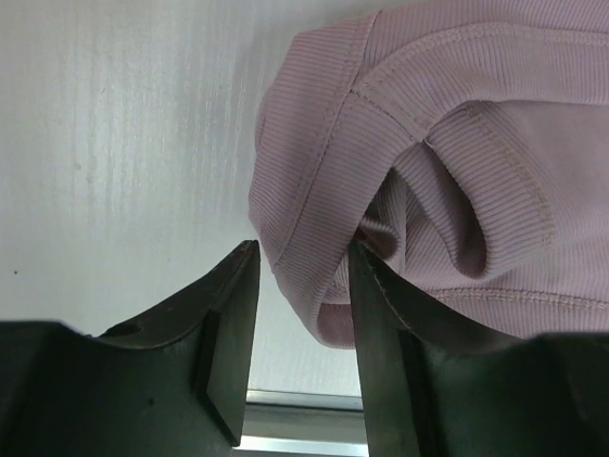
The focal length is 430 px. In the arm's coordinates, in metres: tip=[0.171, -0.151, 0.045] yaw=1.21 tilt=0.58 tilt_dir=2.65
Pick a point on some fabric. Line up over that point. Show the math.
Fabric: pixel (457, 130)
Where the gripper would land: (302, 251)
Gap right in the image ≈ 0.046 m
Gap up in the image ≈ 0.043 m
Image right, in the arm's axes = (cos(yaw), sin(yaw)) = (cos(1.21), sin(1.21)) = (0.353, 0.936)
Image up, in the arm's axes = (-sin(yaw), cos(yaw)) = (-0.936, 0.353)
Move = gap right × image right + gap up × image up = 0.046 × (0.353, 0.936) + 0.043 × (-0.936, 0.353) = (-0.024, 0.058) m
New position = tip + move = (0.171, -0.151) + (-0.024, 0.058) = (0.147, -0.093) m
Distance to move = √((-0.024)² + 0.058²) = 0.063 m
Lined up before the move (within 0.02 m)? 0.063 ≥ 0.02, so no
